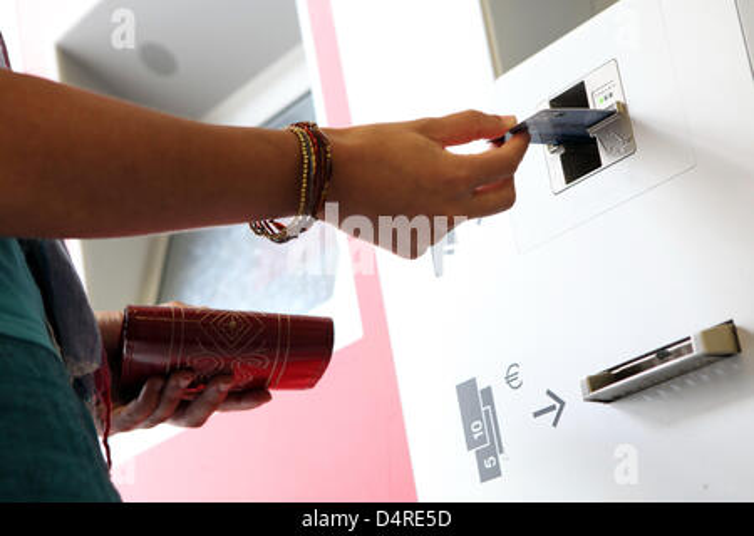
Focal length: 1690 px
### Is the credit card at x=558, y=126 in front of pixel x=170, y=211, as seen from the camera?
No.

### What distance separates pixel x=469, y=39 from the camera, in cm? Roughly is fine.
Somewhere near 123 cm.

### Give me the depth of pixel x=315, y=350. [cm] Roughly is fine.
Estimated at 108 cm.

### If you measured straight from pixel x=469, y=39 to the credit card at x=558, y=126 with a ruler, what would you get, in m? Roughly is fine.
Estimated: 0.20 m.

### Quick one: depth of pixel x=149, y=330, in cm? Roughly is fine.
Depth: 103 cm.

